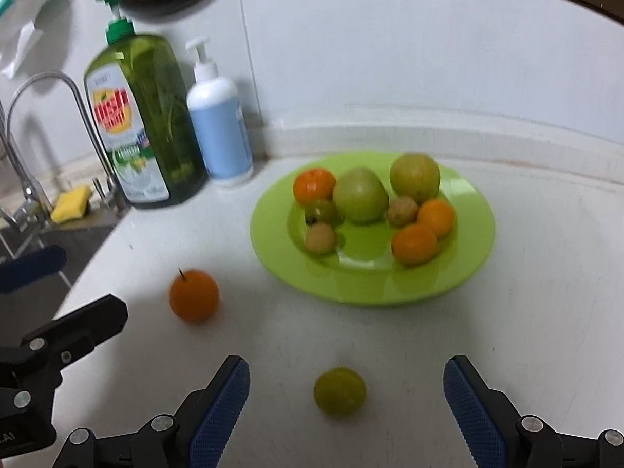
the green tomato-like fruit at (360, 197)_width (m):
0.043
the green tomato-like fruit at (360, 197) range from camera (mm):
260
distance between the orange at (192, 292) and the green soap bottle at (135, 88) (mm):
233
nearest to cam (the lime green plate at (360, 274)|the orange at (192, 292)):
orange
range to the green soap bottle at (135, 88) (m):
0.233
